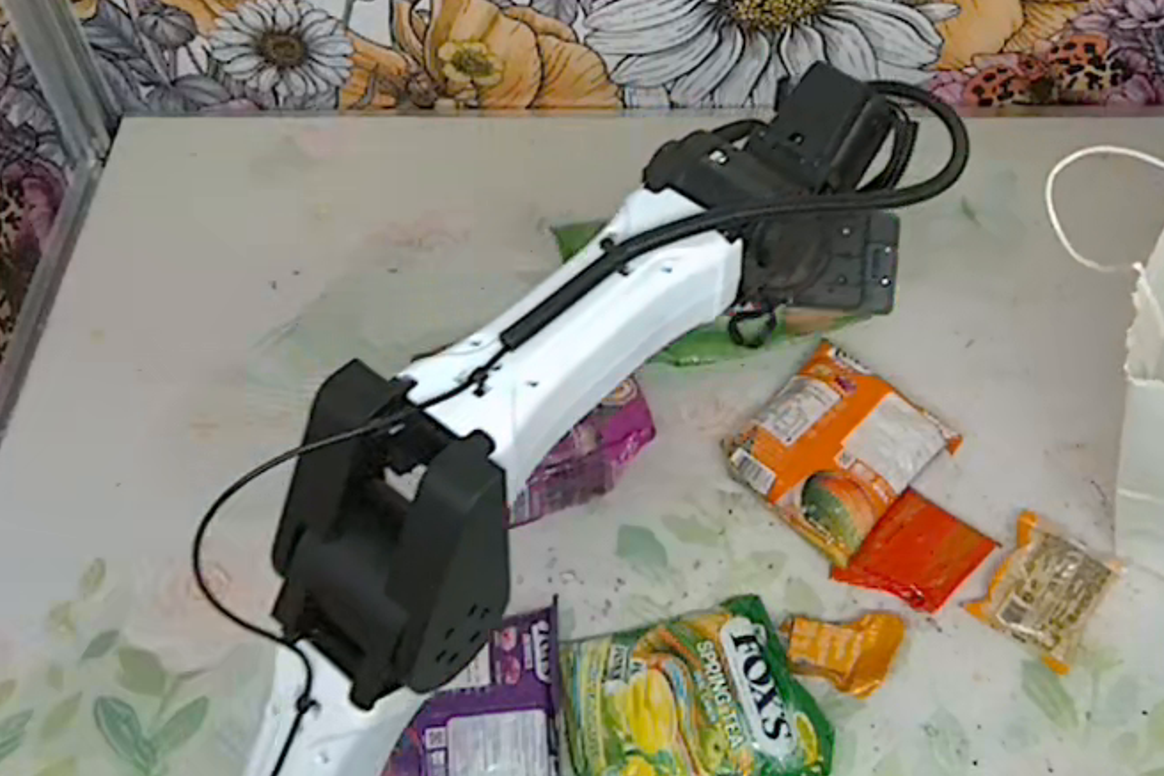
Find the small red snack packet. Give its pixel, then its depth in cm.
(914, 547), 94.3 cm
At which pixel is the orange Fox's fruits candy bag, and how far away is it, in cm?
(834, 443), 98.1 cm
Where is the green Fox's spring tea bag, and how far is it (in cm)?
(662, 720), 85.2 cm
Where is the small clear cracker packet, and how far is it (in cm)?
(1042, 586), 93.3 cm
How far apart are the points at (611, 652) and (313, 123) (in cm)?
60.6
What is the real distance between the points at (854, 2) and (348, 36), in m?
0.45
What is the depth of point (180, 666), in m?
0.90
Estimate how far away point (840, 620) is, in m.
0.92
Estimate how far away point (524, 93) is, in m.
1.25
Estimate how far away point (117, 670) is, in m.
0.91
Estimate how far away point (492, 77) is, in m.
1.24
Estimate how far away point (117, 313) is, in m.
1.10
